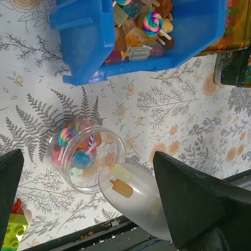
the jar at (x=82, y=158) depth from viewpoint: 27.9 centimetres.
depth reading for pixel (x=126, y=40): 26.2 centimetres.
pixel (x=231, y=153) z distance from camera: 59.7 centimetres.
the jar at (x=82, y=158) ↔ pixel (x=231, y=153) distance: 44.7 centimetres.
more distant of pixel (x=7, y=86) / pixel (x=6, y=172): Pixel (x=7, y=86).
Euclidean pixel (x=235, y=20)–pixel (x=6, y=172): 44.3 centimetres.
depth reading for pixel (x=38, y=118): 26.6 centimetres.
